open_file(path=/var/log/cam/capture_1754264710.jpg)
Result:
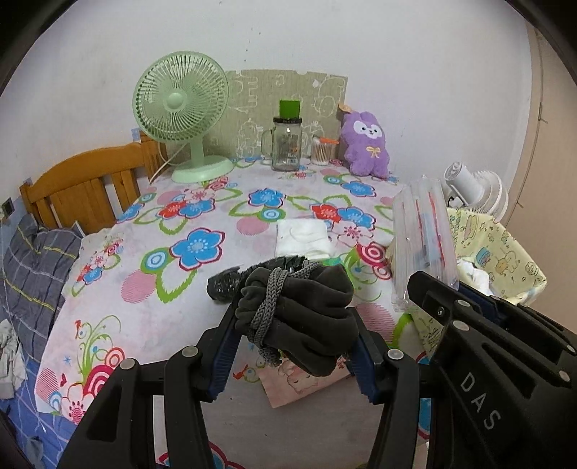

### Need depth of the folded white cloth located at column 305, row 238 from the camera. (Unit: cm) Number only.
28.9

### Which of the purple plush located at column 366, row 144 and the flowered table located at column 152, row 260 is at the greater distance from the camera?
purple plush

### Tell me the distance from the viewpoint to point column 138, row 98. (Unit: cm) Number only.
29.8

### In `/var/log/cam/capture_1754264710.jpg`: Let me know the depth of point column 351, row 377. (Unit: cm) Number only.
17.6

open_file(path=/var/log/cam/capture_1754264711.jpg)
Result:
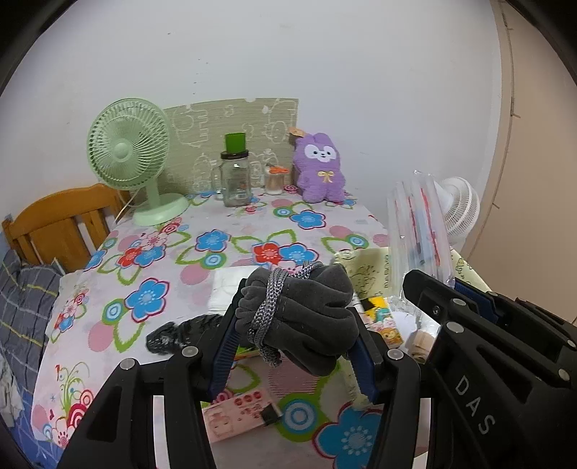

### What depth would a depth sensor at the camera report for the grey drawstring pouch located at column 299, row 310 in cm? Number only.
9.3

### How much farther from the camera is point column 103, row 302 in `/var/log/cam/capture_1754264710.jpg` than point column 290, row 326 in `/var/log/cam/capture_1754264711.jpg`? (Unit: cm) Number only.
11.9

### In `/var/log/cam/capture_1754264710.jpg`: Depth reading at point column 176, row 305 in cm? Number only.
22.7

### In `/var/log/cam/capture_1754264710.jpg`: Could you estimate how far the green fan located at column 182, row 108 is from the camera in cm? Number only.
33.6

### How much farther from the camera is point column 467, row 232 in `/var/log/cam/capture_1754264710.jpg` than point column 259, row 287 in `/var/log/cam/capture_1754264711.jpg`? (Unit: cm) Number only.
15.2

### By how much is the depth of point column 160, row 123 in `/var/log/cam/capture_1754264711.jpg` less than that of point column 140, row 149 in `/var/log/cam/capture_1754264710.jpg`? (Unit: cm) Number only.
17.7

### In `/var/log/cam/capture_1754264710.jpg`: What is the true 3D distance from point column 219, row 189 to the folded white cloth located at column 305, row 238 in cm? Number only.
26.8

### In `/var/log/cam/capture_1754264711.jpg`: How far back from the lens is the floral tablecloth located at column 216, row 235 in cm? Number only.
44.1

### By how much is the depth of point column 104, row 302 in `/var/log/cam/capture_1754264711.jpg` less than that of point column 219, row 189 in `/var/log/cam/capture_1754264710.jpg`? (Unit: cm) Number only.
18.0

